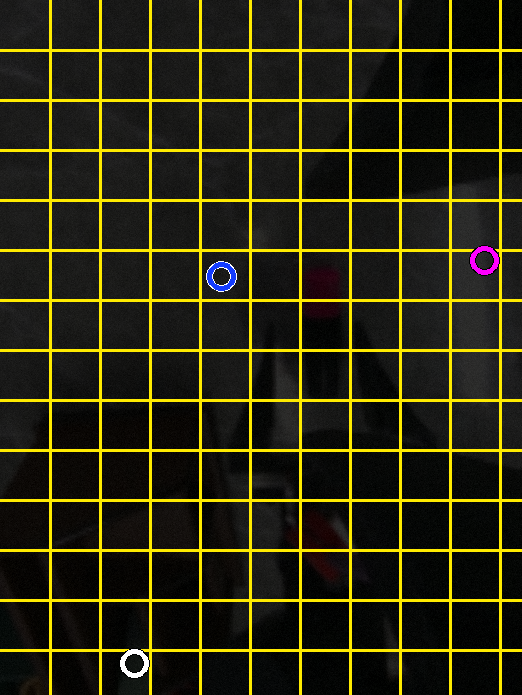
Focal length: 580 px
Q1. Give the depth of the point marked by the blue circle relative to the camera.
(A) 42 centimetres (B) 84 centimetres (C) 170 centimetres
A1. A

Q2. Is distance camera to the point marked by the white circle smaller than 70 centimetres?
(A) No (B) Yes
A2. B

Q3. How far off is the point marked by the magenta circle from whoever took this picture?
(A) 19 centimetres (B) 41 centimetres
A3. B

